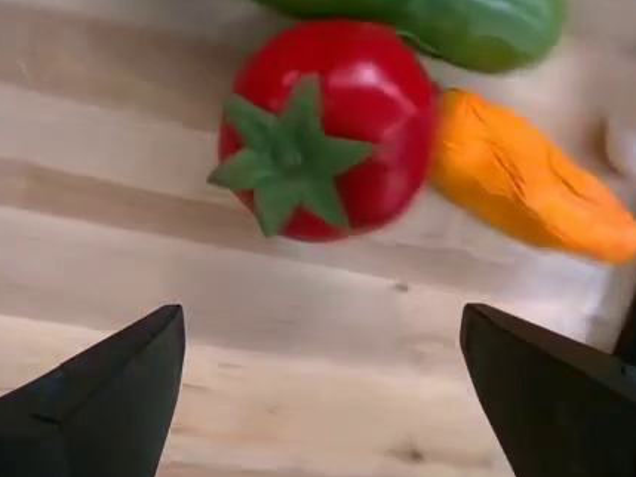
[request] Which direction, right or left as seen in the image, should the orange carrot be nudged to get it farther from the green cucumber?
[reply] right
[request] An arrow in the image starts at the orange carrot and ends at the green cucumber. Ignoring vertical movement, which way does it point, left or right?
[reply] left
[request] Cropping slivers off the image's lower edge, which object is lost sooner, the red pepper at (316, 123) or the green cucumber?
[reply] the red pepper
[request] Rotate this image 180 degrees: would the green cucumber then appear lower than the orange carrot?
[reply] yes
